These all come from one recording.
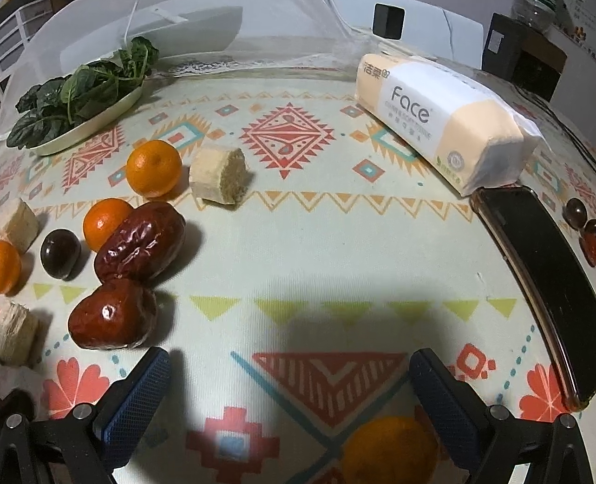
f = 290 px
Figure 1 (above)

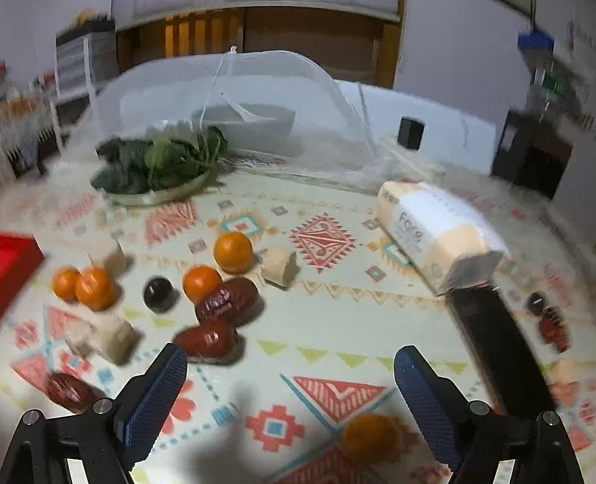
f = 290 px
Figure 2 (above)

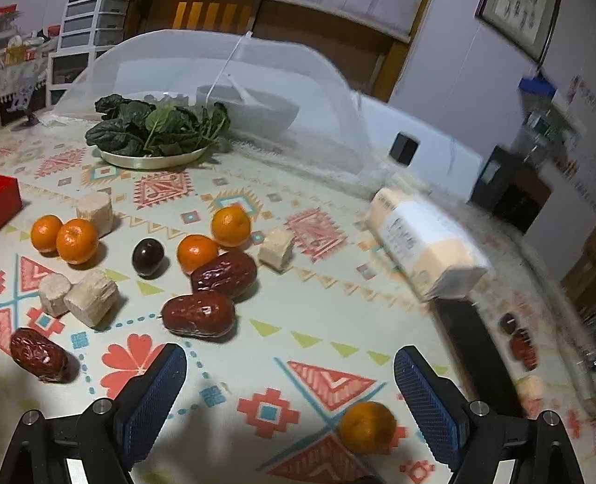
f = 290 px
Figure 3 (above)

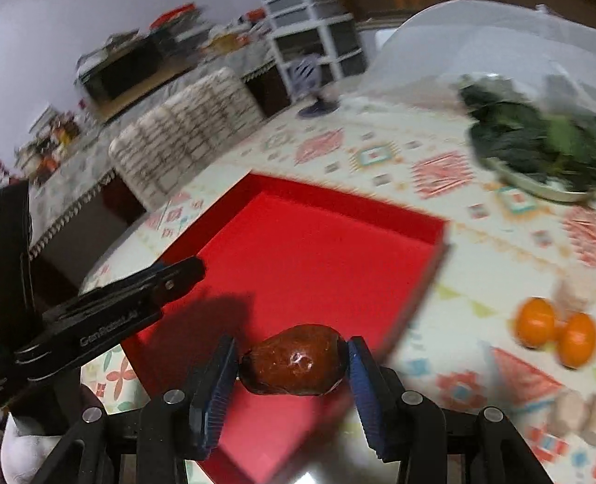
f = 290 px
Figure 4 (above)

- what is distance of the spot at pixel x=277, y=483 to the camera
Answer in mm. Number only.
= 120
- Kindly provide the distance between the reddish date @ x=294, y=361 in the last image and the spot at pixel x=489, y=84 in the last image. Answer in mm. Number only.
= 558
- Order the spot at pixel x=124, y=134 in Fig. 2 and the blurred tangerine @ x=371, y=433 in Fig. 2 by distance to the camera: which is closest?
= blurred tangerine @ x=371, y=433 in Fig. 2
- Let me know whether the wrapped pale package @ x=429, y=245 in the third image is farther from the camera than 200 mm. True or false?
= True
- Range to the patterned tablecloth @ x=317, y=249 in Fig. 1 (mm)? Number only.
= 144
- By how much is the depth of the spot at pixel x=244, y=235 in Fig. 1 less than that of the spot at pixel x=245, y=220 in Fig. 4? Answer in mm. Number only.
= 170
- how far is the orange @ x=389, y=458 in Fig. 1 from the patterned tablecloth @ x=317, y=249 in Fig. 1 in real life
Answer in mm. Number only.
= 102
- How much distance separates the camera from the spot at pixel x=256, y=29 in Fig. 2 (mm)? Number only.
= 1174
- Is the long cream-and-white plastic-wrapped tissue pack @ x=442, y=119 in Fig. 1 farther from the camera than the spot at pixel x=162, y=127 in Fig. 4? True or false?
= False
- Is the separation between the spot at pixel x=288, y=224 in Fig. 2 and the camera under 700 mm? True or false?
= True
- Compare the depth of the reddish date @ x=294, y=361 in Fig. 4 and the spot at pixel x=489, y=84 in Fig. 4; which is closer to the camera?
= reddish date @ x=294, y=361 in Fig. 4
